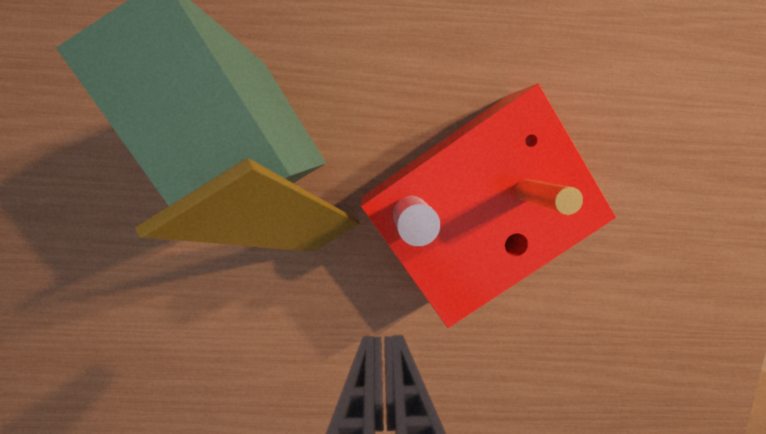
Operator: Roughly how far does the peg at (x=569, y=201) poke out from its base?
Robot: 0.06 m
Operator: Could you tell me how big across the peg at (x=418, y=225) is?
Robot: 0.03 m
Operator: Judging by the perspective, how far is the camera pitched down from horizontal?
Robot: 80°
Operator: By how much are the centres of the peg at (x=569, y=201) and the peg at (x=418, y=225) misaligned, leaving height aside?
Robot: 0.09 m
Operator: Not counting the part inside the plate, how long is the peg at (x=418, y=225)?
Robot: 0.04 m
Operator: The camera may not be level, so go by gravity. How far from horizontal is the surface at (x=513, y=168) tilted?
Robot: 0°
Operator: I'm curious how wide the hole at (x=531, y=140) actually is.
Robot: 0.01 m
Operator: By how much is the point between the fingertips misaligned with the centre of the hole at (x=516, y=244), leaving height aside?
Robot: 0.11 m
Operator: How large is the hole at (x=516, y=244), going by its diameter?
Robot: 0.02 m
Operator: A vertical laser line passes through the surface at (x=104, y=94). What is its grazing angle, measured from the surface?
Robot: 90°
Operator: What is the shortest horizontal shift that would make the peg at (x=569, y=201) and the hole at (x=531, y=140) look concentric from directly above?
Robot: 0.04 m
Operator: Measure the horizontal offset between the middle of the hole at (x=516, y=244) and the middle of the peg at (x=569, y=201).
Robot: 0.04 m
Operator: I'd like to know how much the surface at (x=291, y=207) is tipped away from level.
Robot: 71°
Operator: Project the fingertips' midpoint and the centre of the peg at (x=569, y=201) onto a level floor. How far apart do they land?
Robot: 0.12 m
